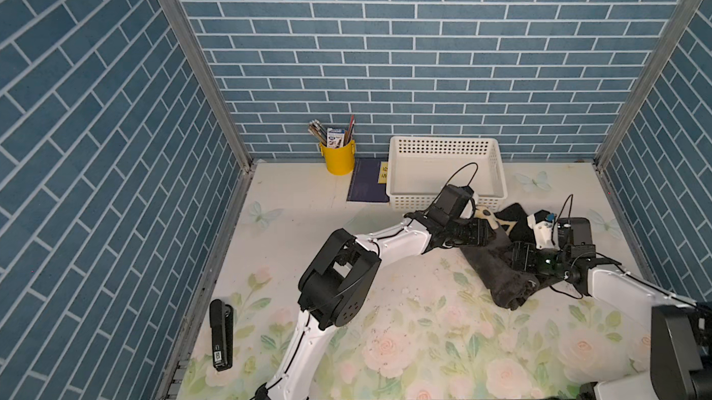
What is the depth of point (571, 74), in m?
1.029
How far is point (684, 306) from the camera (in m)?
0.490
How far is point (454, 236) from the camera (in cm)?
84.6
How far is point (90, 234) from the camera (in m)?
0.654
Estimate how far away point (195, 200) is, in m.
0.985
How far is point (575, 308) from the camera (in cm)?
91.9
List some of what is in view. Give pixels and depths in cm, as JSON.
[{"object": "dark blue book", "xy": [366, 169], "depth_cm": 119.7}, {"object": "white blue pencil box", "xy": [335, 137], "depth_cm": 107.2}, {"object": "yellow metal pencil bucket", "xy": [339, 161], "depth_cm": 116.5}, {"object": "red pencil", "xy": [352, 121], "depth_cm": 112.9}, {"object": "bundle of pencils", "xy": [314, 127], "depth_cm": 107.4}]
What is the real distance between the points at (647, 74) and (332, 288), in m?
0.983
